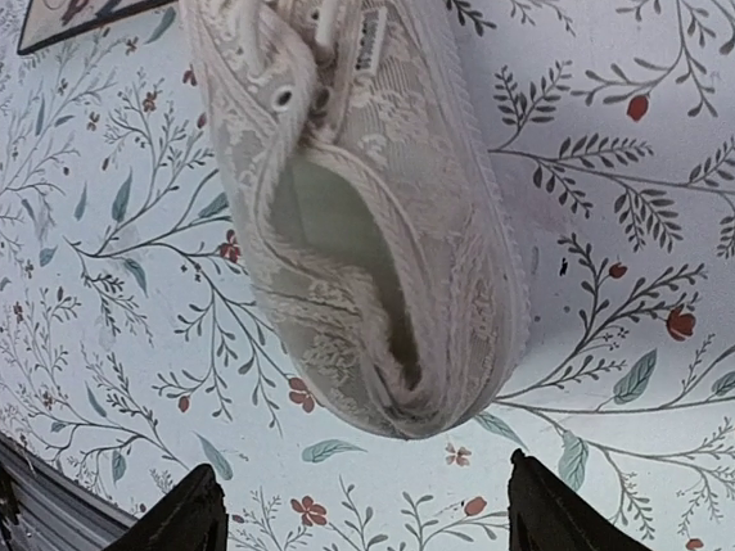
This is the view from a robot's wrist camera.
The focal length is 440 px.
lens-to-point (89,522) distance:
0.27 m
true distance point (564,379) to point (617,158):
0.08 m
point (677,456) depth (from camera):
0.13 m
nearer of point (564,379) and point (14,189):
point (564,379)
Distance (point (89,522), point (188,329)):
0.23 m
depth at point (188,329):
0.21 m
